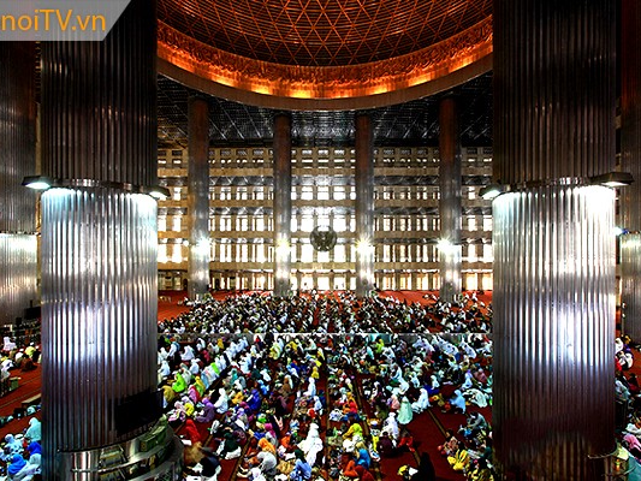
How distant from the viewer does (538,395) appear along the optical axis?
17.3 feet

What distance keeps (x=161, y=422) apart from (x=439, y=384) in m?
6.40

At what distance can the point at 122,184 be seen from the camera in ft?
17.9

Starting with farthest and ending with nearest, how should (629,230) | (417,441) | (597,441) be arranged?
(629,230), (417,441), (597,441)

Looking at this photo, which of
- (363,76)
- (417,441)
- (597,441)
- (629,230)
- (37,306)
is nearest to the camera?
(597,441)

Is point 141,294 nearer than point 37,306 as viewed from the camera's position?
Yes

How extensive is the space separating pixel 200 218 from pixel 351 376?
58.3 ft

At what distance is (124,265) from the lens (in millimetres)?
5543

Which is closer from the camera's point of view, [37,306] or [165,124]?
[37,306]

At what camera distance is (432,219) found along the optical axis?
117ft

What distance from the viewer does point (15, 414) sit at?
8.19 m

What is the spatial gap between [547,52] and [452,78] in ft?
68.8

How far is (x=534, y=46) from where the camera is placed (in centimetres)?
531

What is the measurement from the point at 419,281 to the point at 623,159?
22056 mm

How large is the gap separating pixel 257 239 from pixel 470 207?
725 inches

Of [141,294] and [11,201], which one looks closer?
[141,294]

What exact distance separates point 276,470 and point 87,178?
4.78 metres

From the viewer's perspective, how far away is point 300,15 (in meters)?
24.6

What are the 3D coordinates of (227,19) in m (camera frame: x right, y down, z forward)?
(-5.41, -12.87, 24.07)

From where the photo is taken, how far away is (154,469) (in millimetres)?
5446

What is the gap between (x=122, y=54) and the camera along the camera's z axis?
215 inches

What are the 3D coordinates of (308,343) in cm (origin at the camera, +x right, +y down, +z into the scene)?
(-40, 335, 1348)

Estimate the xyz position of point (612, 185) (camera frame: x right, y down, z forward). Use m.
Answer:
(3.58, -0.67, 5.11)
